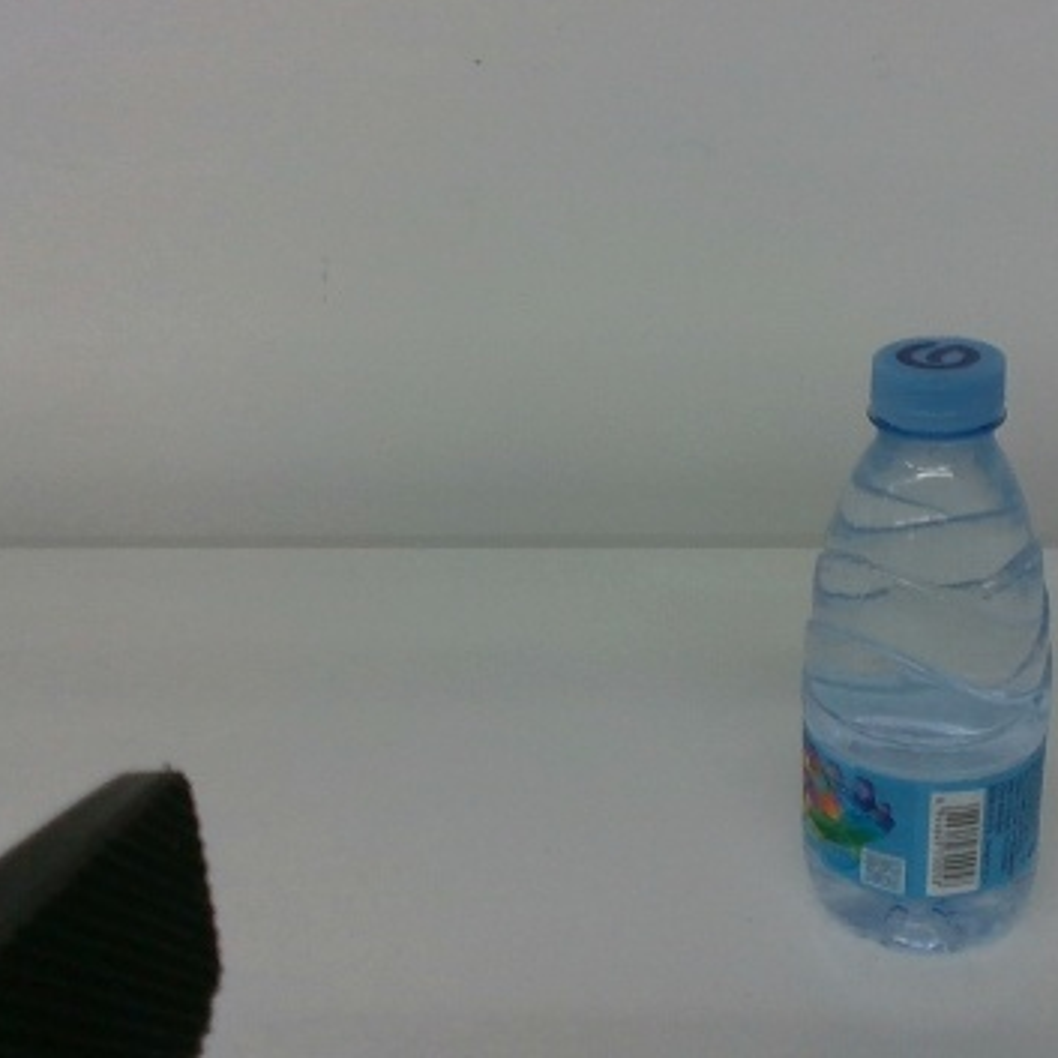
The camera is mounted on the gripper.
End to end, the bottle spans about 0.166 m.
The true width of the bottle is 0.062 m.
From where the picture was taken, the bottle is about 0.336 m away.
